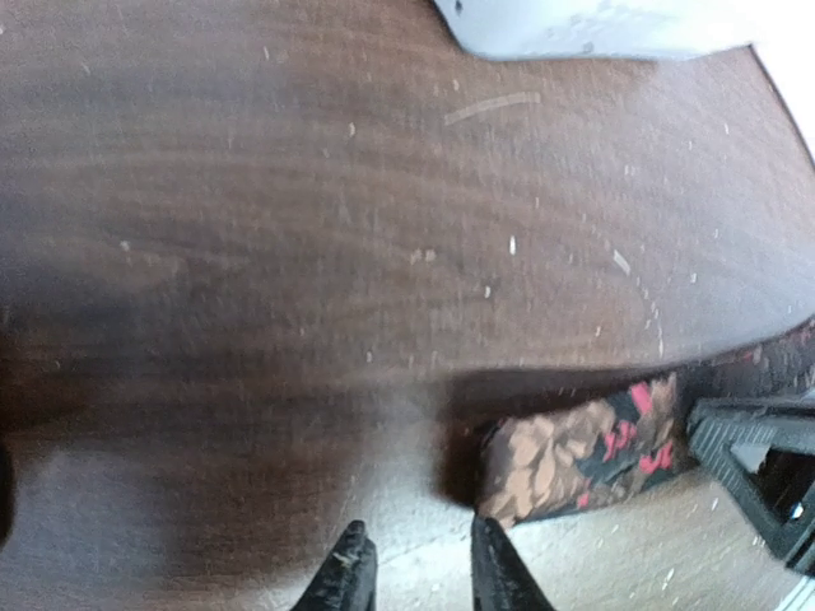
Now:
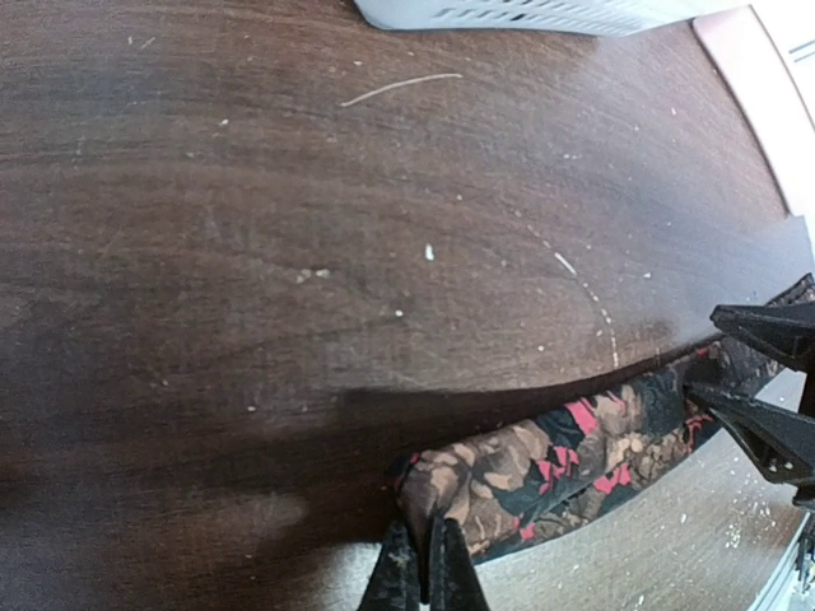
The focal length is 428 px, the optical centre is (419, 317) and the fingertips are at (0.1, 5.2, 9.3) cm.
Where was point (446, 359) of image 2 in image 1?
[522, 331]
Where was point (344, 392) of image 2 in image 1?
[442, 350]
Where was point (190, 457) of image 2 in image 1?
[317, 393]
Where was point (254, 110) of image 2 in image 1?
[374, 119]
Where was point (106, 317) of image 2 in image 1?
[255, 277]
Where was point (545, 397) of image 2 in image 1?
[604, 375]
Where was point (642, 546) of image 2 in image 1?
[674, 522]
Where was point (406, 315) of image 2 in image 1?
[493, 292]
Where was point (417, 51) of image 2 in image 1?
[503, 74]
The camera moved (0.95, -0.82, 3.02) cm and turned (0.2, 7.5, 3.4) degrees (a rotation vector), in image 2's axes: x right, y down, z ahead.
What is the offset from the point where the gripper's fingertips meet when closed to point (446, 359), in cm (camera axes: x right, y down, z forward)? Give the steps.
Same point in image 1: (522, 331)
Lens distortion: small
Without the rotation = (522, 331) rotated by (-0.2, -7.5, -3.4) degrees = (465, 328)
Parallax in y = 328 − 359 = -31 px
Pixels from centre = 328 − 317 = 11 px
Depth = (focal length × move down − pixels from centre × move ahead) ÷ parallax = (428 × (-0.82) − 11 × 3.02) ÷ (-31) = (-350.96 − 33.22) ÷ (-31) = -384.18 ÷ (-31) = 12.4 cm
Right of the camera = (x − centre x) × depth ÷ focal length = (446 − 419) × 12.4 ÷ 428 = 0.8 cm
Down from the camera = (y − centre y) × depth ÷ focal length = (359 − 317) × 12.4 ÷ 428 = 1.2 cm
Offset = (right, down, depth) − fingertips = (0.8, 1.2, 12.4) − (0.1, 5.2, 9.3) = (0.7, -4.0, 3.1) cm
Between the fingers? no
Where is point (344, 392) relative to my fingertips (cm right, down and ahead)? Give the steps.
Same point in image 1: (442, 350)
Lens distortion: small
Without the rotation = (442, 350) rotated by (-0.2, -7.5, -3.4) degrees = (388, 352)
Parallax in x = 388 − 344 = 44 px
Pixels from centre = 388 − 419 = -31 px
Depth = (focal length × move right − pixels from centre × move ahead) ÷ parallax = (428 × 0.95 − (-31) × 3.02) ÷ 44 = (406.6 − (-93.62)) ÷ 44 = 500.22 ÷ 44 = 11.4 cm
Right of the camera = (x − centre x) × depth ÷ focal length = (344 − 419) × 11.4 ÷ 428 = -2.0 cm
Down from the camera = (y − centre y) × depth ÷ focal length = (392 − 317) × 11.4 ÷ 428 = 2.0 cm
Offset = (right, down, depth) − fingertips = (-2.0, 2.0, 11.4) − (0.1, 5.2, 9.3) = (-2.1, -3.2, 2.1) cm
Between the fingers? no
